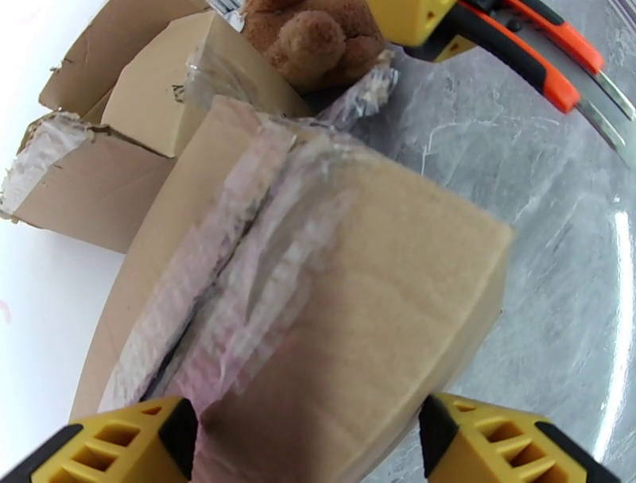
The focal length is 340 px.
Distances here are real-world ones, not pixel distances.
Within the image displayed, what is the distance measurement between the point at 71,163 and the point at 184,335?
11.5cm

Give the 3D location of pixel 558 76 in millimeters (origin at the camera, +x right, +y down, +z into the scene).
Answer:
(77, -54, 69)

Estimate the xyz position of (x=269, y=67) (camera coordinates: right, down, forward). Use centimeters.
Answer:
(-3.3, -14.5, 23.7)

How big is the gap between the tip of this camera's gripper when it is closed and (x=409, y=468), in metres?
0.170

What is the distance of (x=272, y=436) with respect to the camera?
0.085 m

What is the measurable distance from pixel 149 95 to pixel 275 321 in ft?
0.508

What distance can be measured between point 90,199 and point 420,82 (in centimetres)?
29.2

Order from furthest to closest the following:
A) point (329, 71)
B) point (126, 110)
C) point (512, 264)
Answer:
point (329, 71) > point (512, 264) > point (126, 110)

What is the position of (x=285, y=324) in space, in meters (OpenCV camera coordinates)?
(-0.007, 0.021, 0.092)

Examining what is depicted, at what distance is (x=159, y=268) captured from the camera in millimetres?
123

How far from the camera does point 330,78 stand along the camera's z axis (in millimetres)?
269

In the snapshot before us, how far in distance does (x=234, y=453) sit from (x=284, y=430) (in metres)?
0.021

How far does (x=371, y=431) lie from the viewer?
0.074m

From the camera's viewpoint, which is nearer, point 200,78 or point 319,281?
point 319,281

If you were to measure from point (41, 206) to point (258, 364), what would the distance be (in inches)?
9.01

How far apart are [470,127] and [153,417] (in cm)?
28.0

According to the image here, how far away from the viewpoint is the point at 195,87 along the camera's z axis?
0.526ft

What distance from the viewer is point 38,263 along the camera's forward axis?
1.045 feet

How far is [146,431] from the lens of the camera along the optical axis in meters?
0.064

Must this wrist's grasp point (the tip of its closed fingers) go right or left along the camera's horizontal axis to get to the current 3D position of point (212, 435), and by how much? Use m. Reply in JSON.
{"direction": "left", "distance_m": 0.034}

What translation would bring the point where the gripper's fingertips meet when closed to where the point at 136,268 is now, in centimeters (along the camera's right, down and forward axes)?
(-8.0, -4.0, 4.4)

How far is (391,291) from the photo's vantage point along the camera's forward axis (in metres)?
0.083

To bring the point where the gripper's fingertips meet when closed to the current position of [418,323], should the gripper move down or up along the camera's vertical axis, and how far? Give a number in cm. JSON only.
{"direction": "up", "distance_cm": 3.0}

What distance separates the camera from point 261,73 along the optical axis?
22.5 cm

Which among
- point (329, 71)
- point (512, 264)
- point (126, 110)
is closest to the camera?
point (126, 110)

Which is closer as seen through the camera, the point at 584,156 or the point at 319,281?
the point at 319,281

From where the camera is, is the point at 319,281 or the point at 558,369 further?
the point at 558,369
